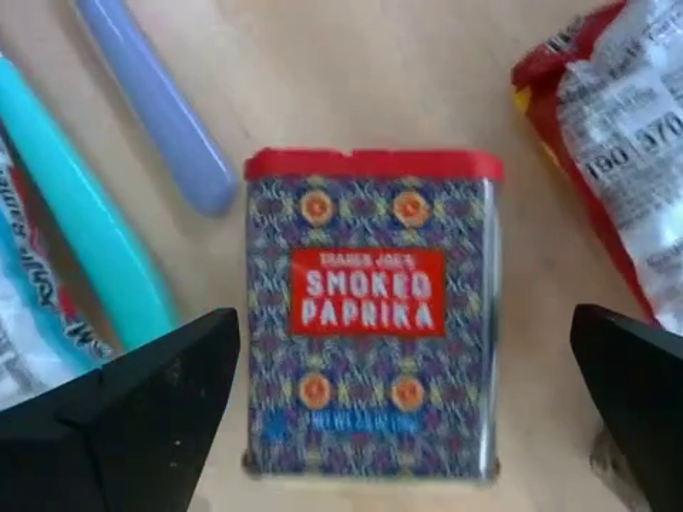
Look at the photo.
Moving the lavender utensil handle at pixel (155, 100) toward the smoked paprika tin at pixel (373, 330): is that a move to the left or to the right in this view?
Right.
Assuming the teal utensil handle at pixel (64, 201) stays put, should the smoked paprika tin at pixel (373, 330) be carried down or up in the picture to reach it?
Up.
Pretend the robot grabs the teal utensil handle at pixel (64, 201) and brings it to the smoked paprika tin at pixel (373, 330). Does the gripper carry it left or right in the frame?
Right.
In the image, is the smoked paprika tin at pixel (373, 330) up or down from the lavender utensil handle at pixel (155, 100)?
Down.
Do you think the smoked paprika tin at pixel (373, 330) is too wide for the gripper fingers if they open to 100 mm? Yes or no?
No.
